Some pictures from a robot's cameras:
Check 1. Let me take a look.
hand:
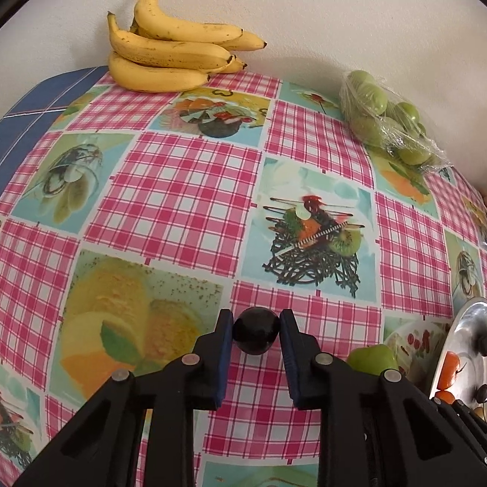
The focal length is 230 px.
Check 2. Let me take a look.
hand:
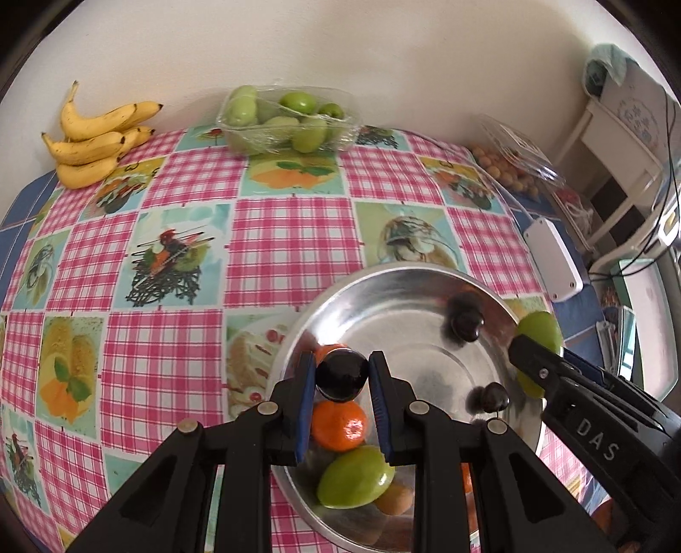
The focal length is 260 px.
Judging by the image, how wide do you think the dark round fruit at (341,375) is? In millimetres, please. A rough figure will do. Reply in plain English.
The physical width of the dark round fruit at (341,375) comes out to 23 mm.
